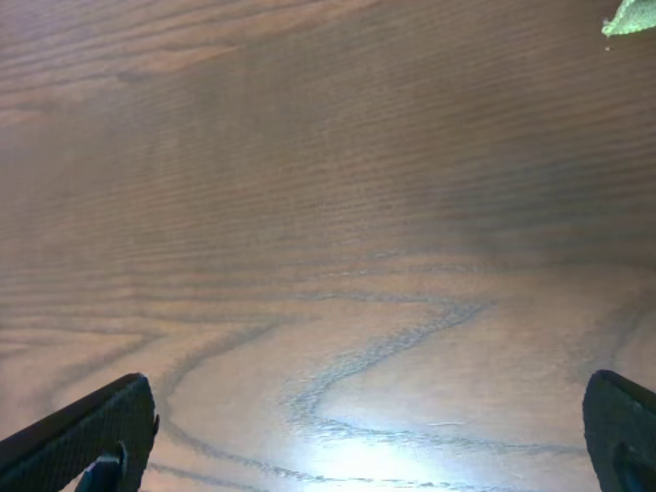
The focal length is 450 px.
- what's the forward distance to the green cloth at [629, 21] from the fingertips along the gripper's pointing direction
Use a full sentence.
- The remaining forward travel before the fingers are even with the green cloth at [629, 21] is 6.1 inches.
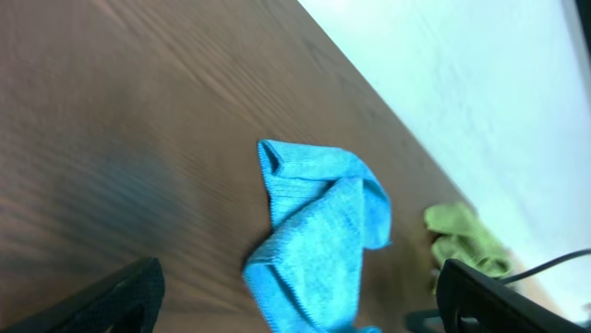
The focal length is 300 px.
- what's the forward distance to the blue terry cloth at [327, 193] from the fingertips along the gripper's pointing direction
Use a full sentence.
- The remaining forward travel before the fingers are even with the blue terry cloth at [327, 193] is 8.6 inches.
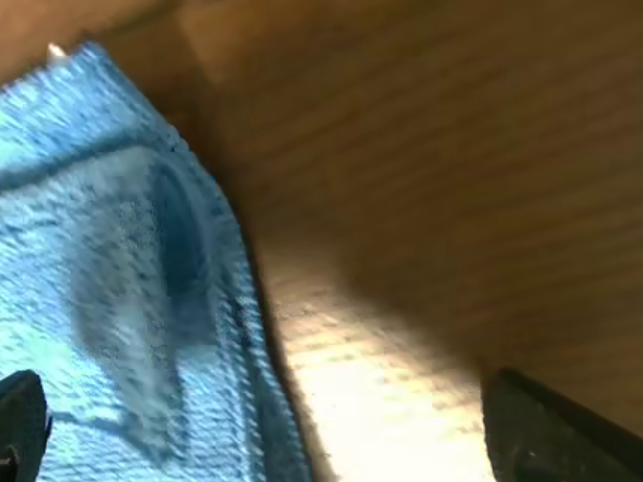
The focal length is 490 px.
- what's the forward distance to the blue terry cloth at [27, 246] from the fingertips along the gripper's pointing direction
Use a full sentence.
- The remaining forward travel before the fingers are even with the blue terry cloth at [27, 246] is 1.5 inches.
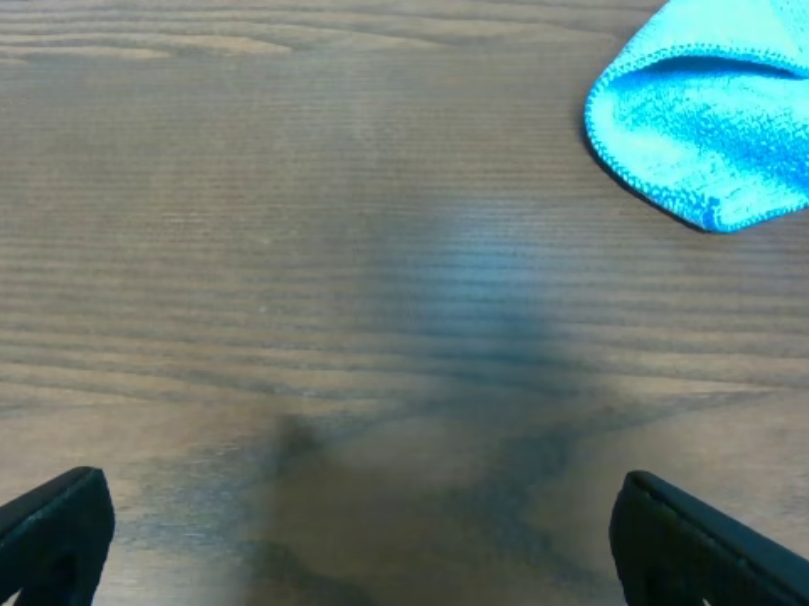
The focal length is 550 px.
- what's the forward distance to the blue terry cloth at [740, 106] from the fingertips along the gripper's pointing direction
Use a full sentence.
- The remaining forward travel before the fingers are even with the blue terry cloth at [740, 106] is 5.9 inches.
